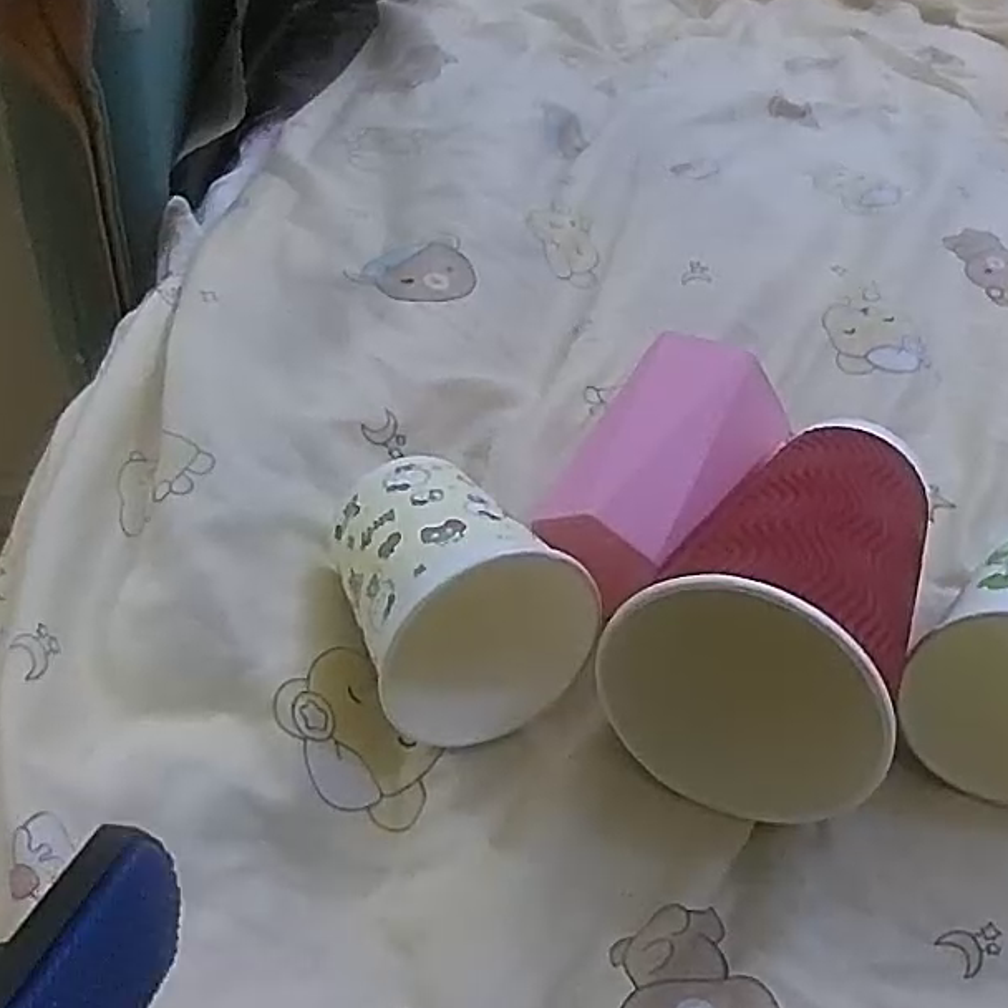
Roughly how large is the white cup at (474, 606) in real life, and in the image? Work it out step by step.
Actual size ≈ 8.9 cm
Opposite edges: (425, 457), (515, 730)
Size in the image = sqrt((515 - 425)^2 + (730 - 457)^2) = 287 px
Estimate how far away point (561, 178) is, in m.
0.540
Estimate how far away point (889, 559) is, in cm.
30.6
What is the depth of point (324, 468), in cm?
34.3
